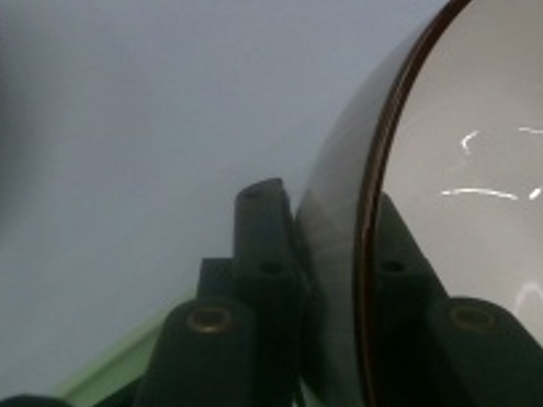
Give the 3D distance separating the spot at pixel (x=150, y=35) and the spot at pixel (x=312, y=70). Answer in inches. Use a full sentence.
Measured in 3D, the distance from the spot at pixel (x=150, y=35) to the spot at pixel (x=312, y=70) is 2.4 inches.

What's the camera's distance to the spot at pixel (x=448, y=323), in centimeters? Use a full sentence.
The estimated depth of the spot at pixel (x=448, y=323) from the camera is 6.6 centimeters.

